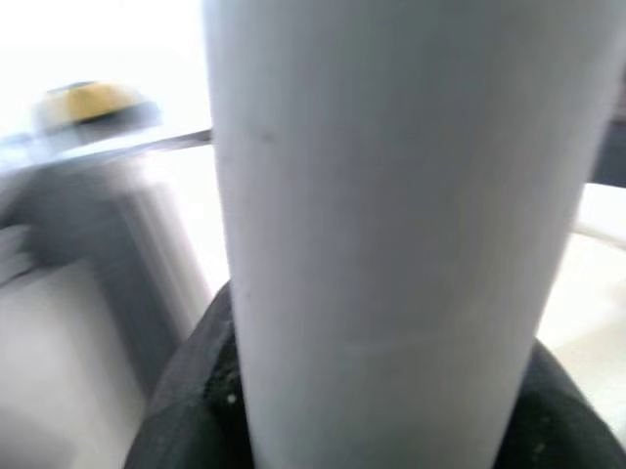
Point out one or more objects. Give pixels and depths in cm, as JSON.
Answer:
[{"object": "leg", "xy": [392, 215], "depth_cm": 4.4}]

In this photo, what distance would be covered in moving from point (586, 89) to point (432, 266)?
2.5 centimetres

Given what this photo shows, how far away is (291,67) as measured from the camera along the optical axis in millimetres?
40

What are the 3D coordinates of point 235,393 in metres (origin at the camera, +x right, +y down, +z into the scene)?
(-0.012, 0.024, 0.059)

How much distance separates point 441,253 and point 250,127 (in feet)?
0.09

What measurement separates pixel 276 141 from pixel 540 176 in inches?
1.17

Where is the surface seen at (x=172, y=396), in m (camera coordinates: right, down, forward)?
(-0.021, 0.025, 0.059)

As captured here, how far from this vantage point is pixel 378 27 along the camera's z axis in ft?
0.12

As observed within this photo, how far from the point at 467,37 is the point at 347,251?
0.03 m

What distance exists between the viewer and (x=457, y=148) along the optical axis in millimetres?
41

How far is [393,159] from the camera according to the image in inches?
1.64

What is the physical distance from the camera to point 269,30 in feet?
0.13

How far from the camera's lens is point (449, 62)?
0.04m

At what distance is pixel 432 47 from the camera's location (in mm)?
37

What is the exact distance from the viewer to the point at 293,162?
0.04 m
